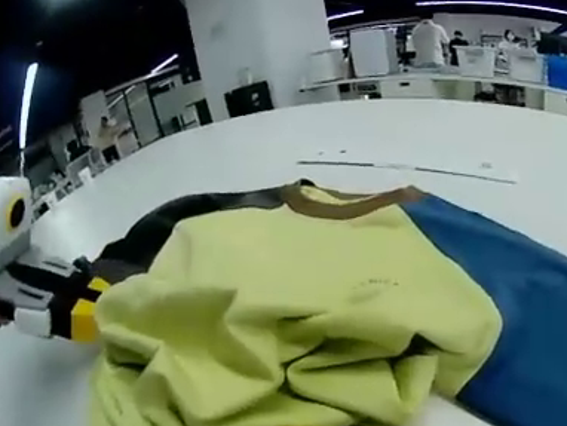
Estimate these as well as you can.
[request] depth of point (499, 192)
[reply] Point (499, 192) sits about 25.5 centimeters away.
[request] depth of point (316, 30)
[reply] Point (316, 30) sits about 291.2 centimeters away.
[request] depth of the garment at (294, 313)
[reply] The garment at (294, 313) sits about 12.1 centimeters away.
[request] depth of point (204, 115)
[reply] Point (204, 115) sits about 347.6 centimeters away.
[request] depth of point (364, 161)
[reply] Point (364, 161) sits about 40.5 centimeters away.
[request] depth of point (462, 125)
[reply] Point (462, 125) sits about 50.7 centimeters away.
